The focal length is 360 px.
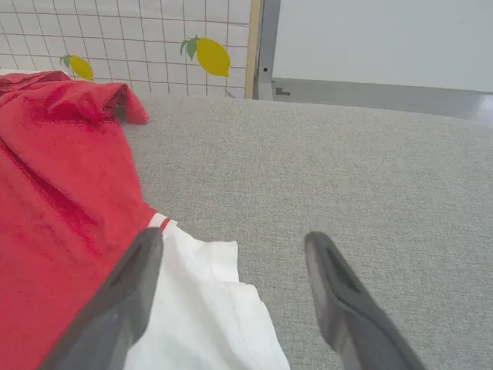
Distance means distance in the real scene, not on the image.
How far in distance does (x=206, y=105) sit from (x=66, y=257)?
23.7 cm

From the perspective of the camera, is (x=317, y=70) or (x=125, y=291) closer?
(x=125, y=291)

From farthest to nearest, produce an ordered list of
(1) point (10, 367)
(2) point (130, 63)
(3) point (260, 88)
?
(3) point (260, 88) > (2) point (130, 63) > (1) point (10, 367)

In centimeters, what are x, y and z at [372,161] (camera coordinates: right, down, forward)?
(11.5, -2.1, 33.8)

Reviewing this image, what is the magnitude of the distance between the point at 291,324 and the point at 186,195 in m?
0.123

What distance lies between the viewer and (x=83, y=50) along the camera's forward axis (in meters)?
0.867

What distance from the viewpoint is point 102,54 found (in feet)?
2.866

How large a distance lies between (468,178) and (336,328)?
31.4 cm

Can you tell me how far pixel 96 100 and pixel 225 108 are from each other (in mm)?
137

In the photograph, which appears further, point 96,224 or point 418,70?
point 418,70

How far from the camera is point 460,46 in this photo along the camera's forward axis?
103.1 cm

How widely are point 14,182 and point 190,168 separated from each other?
0.136m

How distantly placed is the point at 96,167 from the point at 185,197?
0.080 m

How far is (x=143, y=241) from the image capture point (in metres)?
0.095

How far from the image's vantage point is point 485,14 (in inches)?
38.41

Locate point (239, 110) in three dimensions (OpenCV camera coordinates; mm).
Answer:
(-7, -82, 400)

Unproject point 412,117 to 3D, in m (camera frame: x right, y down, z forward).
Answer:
(0.191, -0.078, 0.432)

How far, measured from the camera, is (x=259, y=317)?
191mm

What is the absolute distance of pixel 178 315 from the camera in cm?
19.6

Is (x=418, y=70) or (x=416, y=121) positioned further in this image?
(x=418, y=70)

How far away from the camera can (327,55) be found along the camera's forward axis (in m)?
1.057

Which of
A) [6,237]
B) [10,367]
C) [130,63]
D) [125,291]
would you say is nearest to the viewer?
[125,291]

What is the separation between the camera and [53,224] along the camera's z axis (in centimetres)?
23.0
